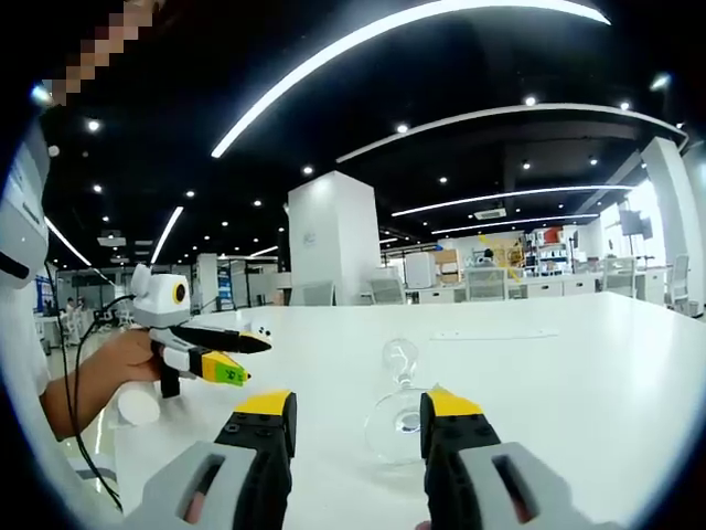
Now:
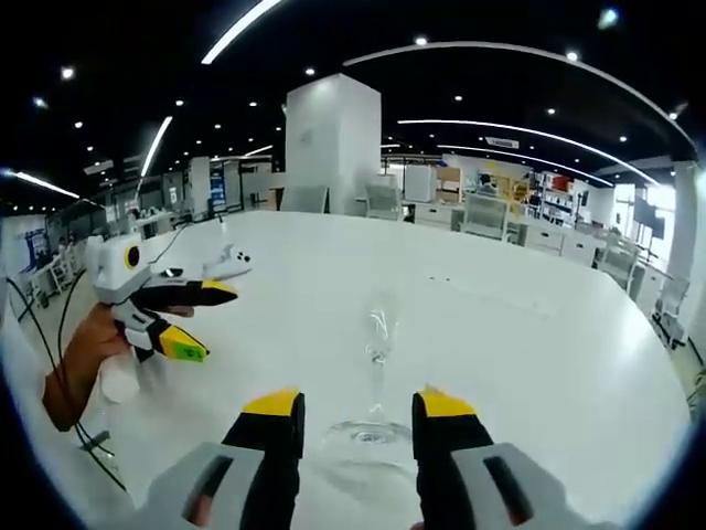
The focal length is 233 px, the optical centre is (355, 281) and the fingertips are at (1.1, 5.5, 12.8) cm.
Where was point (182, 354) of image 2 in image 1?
[222, 377]
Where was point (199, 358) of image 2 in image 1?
[239, 381]
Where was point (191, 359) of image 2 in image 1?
[231, 382]
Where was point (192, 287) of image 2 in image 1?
[229, 334]
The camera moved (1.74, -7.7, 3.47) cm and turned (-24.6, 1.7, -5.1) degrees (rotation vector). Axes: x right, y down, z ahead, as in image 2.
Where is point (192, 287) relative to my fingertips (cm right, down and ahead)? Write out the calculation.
In image 1: (229, 334)
Lens distortion: too large to triangulate
Estimated depth: about 24.4 cm
Right of the camera: about -20.8 cm
Down from the camera: about 0.8 cm
Offset = (right, down, depth) - fingertips = (-20.8, 0.8, 24.4) - (1.1, 5.5, 12.8) = (-21.9, -4.7, 11.6) cm
If I closed now, would that point be between the fingertips? no
